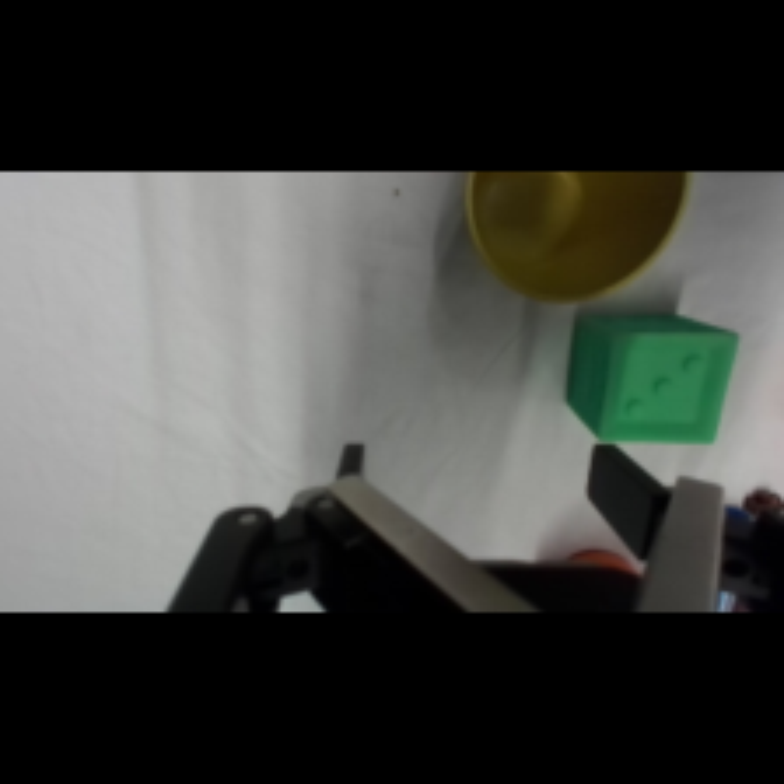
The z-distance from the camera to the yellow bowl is 23 cm.
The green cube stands 5 cm high.
